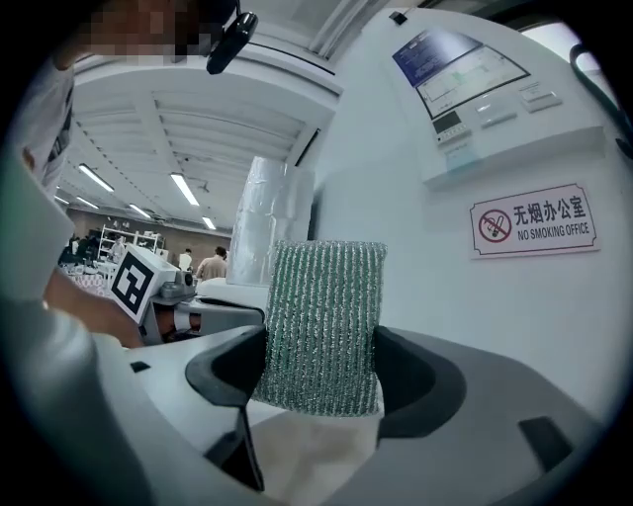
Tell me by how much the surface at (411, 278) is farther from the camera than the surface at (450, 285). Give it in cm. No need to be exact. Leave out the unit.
8
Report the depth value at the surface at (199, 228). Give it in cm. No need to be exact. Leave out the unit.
421
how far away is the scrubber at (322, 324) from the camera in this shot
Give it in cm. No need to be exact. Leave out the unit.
8
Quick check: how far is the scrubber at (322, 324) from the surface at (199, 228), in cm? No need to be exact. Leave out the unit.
581
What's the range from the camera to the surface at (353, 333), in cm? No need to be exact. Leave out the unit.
8
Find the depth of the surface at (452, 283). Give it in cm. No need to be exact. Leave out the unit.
24
